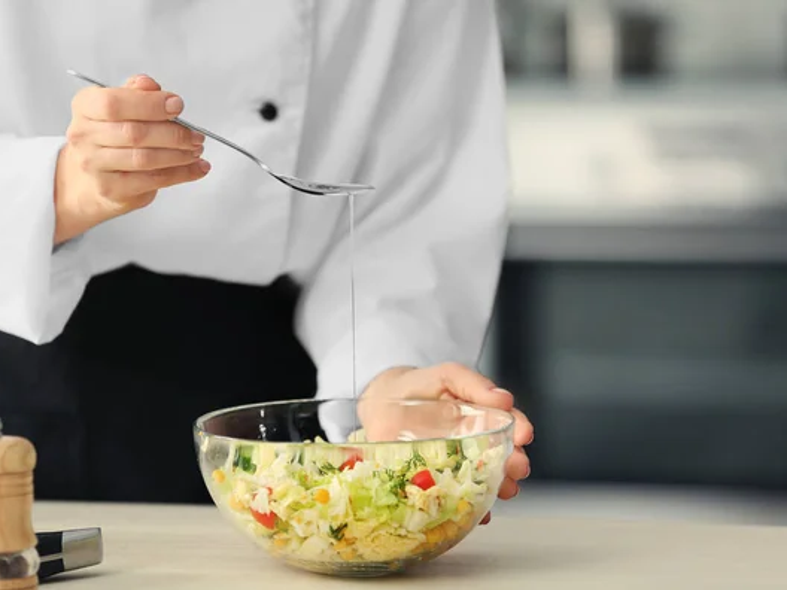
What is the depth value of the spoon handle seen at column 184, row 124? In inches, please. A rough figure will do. Roughly 52 in.
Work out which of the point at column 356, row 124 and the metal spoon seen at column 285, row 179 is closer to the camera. It looks like the metal spoon seen at column 285, row 179 is nearer.
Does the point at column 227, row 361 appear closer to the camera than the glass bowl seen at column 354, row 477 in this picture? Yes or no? No
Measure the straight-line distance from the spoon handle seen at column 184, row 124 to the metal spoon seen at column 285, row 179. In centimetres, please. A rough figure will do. Best guess: 10 cm.
